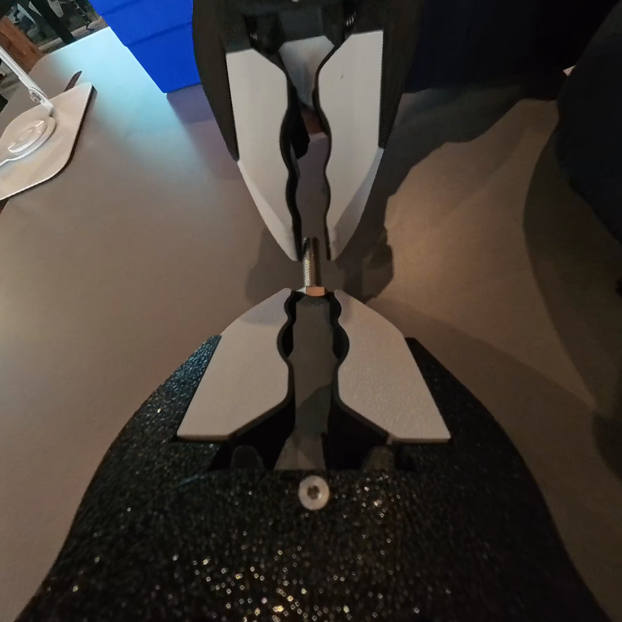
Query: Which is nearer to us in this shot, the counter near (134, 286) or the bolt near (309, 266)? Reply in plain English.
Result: Looking at the counter near (134, 286) and the bolt near (309, 266), the camera sits closer to the bolt.
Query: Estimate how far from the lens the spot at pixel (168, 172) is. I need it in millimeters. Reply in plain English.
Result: Looking through the camera, the spot at pixel (168, 172) is about 266 millimetres away.
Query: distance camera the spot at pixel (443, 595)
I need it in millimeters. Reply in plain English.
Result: The range from the camera to the spot at pixel (443, 595) is 39 millimetres.
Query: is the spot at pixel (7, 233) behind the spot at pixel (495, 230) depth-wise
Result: yes
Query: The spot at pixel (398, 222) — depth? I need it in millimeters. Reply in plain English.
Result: The distance between the lens and the spot at pixel (398, 222) is 174 millimetres.
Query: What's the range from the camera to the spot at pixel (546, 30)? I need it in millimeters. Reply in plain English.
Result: The distance between the lens and the spot at pixel (546, 30) is 166 millimetres.
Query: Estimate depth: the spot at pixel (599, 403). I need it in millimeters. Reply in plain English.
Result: The depth of the spot at pixel (599, 403) is 112 millimetres.
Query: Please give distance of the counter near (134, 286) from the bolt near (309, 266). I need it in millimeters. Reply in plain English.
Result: The segment joining the counter near (134, 286) and the bolt near (309, 266) has a length of 162 millimetres.
